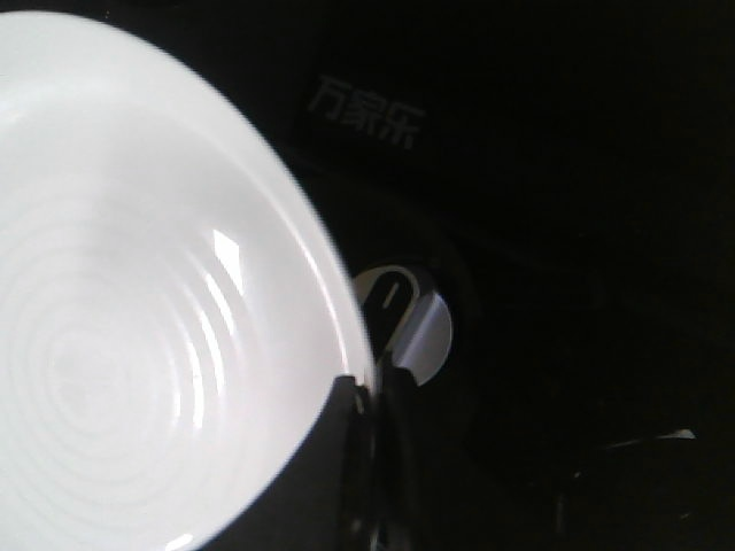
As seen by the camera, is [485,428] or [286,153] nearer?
[485,428]

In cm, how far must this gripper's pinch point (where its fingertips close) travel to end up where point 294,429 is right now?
2.5

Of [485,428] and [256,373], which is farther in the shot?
[485,428]

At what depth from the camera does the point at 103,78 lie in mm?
123

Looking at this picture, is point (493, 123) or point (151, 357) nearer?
point (151, 357)

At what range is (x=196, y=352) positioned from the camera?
0.14 metres

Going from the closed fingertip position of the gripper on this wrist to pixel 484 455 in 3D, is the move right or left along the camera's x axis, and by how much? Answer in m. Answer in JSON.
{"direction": "right", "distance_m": 0.038}

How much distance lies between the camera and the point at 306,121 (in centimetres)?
21.8

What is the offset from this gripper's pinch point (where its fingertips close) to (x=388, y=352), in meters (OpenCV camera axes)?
(0.004, -0.005, 0.050)

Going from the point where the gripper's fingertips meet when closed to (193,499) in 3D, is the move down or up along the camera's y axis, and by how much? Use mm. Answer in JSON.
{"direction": "down", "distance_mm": 27}

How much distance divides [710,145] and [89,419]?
195mm

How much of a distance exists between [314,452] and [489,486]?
0.418ft

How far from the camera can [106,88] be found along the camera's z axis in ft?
0.41

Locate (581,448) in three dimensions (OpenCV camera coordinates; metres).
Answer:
(0.070, 0.060, 0.183)

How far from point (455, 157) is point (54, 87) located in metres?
0.12

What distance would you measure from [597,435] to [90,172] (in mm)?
165

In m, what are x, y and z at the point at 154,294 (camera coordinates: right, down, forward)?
(-0.050, 0.008, 0.135)

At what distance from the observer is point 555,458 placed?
0.18 meters

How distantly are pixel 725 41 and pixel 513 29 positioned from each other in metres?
0.06

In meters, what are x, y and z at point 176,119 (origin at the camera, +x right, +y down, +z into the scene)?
(-0.041, -0.031, 0.123)

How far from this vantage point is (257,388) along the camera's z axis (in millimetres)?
136

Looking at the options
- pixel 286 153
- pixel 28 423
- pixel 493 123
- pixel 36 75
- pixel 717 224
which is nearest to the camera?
pixel 36 75

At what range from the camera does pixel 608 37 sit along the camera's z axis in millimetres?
186

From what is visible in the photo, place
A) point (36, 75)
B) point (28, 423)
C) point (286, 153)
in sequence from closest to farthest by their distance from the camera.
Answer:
point (36, 75), point (28, 423), point (286, 153)

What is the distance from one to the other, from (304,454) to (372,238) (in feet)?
0.42

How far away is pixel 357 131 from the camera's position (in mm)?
210

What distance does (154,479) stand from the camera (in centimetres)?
14.3
